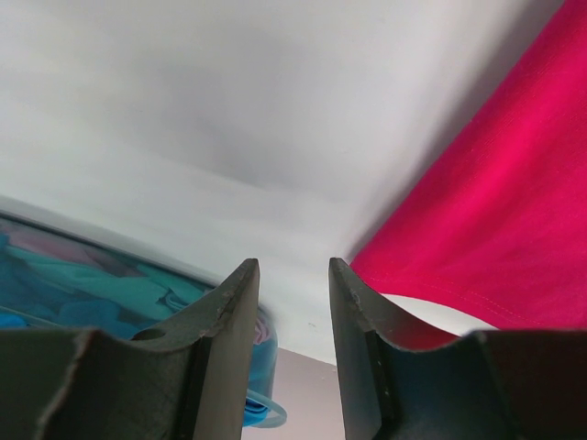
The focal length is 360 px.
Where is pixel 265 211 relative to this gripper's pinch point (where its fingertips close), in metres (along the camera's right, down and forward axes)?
(-0.015, -0.024, 0.048)

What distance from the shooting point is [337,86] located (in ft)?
0.408

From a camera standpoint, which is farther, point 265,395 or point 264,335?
point 264,335

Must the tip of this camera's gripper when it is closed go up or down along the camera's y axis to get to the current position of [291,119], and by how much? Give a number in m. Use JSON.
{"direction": "up", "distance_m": 0.058}

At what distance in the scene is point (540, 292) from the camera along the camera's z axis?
17.8 centimetres

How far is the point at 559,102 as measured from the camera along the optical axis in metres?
0.101

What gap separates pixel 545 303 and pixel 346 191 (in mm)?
120

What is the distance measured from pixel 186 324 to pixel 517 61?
0.111m

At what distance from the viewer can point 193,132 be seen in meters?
0.160

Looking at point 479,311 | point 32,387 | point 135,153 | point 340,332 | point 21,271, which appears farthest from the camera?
point 21,271

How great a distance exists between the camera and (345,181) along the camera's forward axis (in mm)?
162

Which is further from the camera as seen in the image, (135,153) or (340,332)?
(135,153)

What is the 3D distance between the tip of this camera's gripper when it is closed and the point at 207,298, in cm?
5.7

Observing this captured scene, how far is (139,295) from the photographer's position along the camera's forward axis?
27.4 centimetres

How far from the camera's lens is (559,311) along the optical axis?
18.3 cm

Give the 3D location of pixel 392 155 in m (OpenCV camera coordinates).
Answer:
(0.038, -0.027, 0.143)

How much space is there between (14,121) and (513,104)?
0.743 feet

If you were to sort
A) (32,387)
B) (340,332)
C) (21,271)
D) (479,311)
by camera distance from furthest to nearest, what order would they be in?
(21,271) > (479,311) > (340,332) > (32,387)

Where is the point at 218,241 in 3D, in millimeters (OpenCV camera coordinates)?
(-52, 12, 238)

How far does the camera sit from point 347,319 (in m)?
0.098

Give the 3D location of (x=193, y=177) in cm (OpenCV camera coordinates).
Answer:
(-5.4, -2.4, 18.7)

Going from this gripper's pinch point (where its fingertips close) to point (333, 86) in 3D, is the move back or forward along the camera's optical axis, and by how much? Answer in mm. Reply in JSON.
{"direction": "back", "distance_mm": 25}

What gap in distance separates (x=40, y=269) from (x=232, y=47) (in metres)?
0.243

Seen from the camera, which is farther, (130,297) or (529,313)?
(130,297)

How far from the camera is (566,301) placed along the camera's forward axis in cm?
17.6

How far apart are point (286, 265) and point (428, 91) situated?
15.3cm

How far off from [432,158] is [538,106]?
0.041 m
